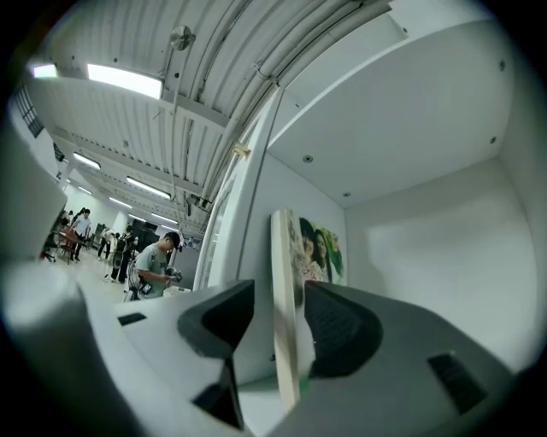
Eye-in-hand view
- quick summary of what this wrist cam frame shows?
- A dark two-fingered gripper is around a thin upright book-like item inside a white cubby, with people working in a large room off to the left.
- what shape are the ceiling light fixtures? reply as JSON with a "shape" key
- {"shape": "long rectangle"}
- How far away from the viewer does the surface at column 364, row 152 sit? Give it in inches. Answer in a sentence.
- Measured from the camera, the surface at column 364, row 152 is 5.9 inches away.
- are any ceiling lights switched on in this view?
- Yes, several are on.
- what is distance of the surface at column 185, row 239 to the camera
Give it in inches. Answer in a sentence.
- From where the picture was taken, the surface at column 185, row 239 is about 104.1 inches away.
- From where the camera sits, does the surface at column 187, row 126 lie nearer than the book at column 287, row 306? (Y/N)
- N
